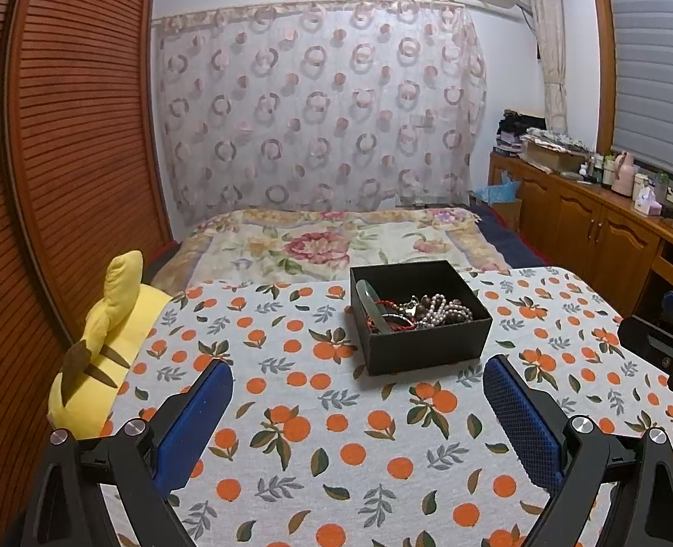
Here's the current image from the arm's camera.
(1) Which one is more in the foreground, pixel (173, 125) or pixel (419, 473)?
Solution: pixel (419, 473)
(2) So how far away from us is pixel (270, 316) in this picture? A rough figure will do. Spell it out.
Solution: thirty-nine centimetres
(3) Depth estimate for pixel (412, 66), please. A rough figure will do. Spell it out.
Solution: one hundred seventy-four centimetres
